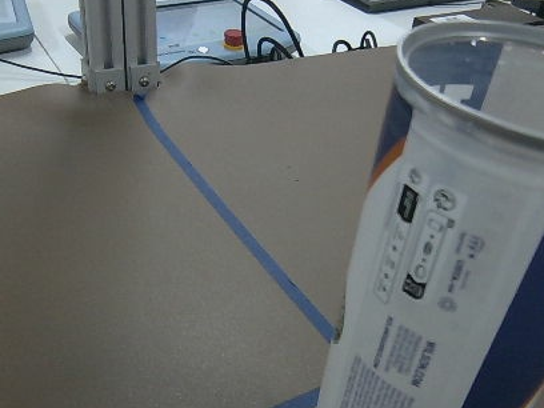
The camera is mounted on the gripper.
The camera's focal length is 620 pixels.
How much farther from the viewer is the spot at (168, 294) than the holder at pixel (491, 304) in cm?
Answer: 22.5
How much farther from the viewer is the spot at (290, 46) than the spot at (307, 196) in cm?
Answer: 45.4
How much farther from the viewer is the spot at (238, 175) than the spot at (196, 352) in cm?
Answer: 15.4
How much farther from the viewer is the spot at (7, 0) than the spot at (494, 126) in cm?
Answer: 82.9
